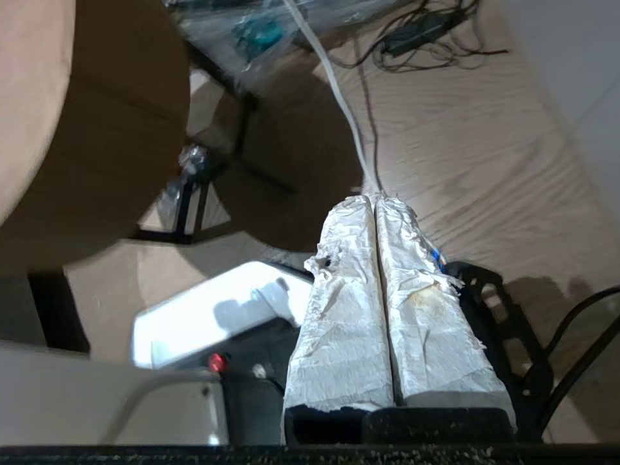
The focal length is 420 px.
is the camera less than 1 meter away from point 161,337
Yes
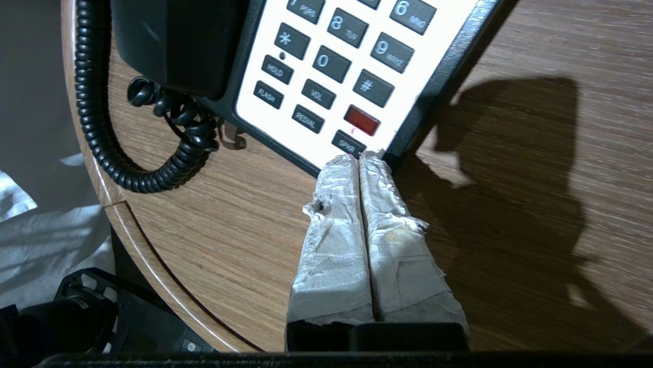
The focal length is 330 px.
is the camera less than 0.07 meters away from point 561,172
No
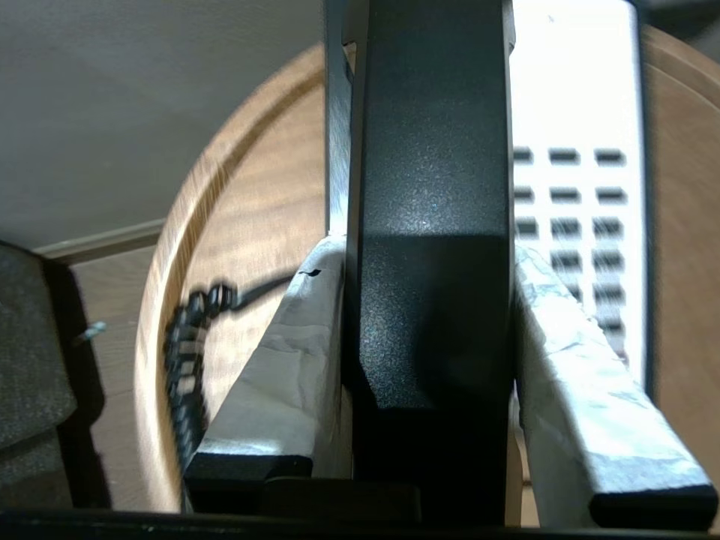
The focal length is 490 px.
is the camera less than 0.42 meters away from point 304,227
Yes
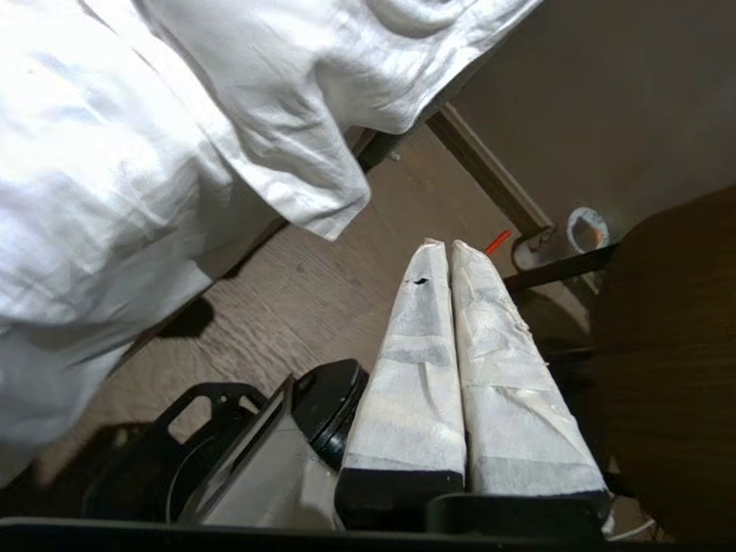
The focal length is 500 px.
is the camera less than 0.42 meters away from point 136,121
Yes
